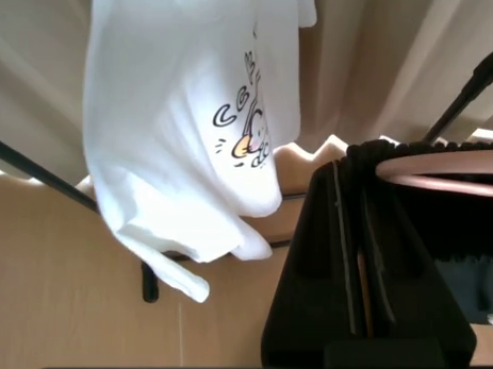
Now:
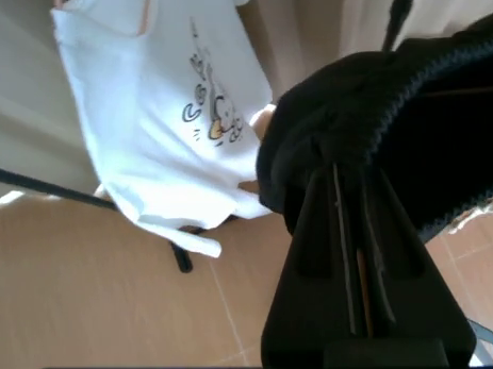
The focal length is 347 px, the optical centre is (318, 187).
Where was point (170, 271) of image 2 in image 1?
[132, 297]
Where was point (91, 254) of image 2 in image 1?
[49, 254]
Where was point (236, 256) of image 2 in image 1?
[211, 297]
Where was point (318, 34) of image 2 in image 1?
[365, 85]
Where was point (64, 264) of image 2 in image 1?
[14, 258]
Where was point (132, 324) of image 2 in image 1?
[66, 349]
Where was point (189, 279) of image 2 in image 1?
[149, 310]
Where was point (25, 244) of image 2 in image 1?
out of view
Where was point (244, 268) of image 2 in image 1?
[215, 313]
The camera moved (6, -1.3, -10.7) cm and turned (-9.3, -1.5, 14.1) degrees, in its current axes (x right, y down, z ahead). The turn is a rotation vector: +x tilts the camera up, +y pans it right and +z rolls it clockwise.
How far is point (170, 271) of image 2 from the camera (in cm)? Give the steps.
Match in image 1: (132, 297)
Lens distortion: small
Without the rotation = (132, 297) rotated by (9.3, 1.5, -14.1) degrees = (175, 275)
Shift in x = 175 − 170 = 5 px, too small to triangulate
Depth by eye ≈ 126.8 cm
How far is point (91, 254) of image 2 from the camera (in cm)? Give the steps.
Match in image 1: (49, 254)
Lens distortion: small
Without the rotation = (49, 254) rotated by (9.3, 1.5, -14.1) degrees = (88, 256)
Shift in x = 88 − 91 = -3 px, too small to triangulate
Depth by eye ≈ 128.1 cm
